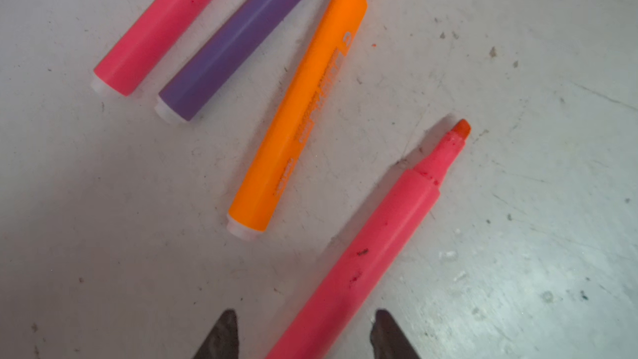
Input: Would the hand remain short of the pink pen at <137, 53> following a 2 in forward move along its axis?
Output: yes
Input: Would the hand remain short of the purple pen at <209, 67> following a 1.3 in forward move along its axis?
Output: yes
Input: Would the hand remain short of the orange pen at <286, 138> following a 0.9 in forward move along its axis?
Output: yes
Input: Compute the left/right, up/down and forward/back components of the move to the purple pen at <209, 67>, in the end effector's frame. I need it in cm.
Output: 3.6 cm left; 5.3 cm up; 6.8 cm forward
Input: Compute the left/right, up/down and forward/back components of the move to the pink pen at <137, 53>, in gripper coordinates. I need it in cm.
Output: 6.6 cm left; 5.7 cm up; 7.5 cm forward
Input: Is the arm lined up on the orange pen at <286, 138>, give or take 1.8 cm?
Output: no
